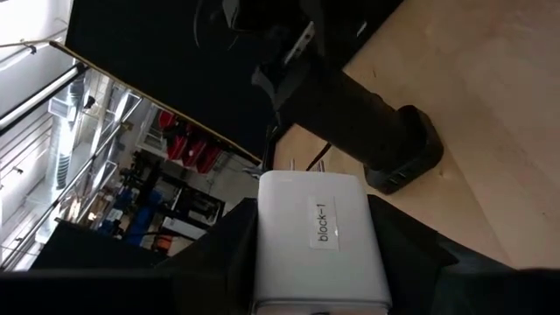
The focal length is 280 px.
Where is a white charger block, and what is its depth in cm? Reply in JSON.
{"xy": [319, 272], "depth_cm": 7.5}
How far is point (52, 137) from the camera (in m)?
4.07
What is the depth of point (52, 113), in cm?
372.4
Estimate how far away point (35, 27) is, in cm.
297.5
